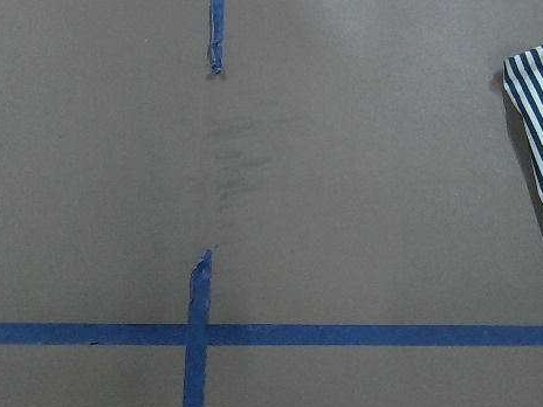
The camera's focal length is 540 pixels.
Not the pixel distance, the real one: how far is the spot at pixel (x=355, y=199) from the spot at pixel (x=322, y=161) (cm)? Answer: 2.8
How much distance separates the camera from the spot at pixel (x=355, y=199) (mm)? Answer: 294
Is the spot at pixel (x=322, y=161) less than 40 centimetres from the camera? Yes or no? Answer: yes
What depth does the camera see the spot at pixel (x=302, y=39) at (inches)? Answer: 13.0
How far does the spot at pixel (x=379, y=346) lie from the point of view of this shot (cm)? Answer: 26.7
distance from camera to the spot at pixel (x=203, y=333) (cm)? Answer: 26.6
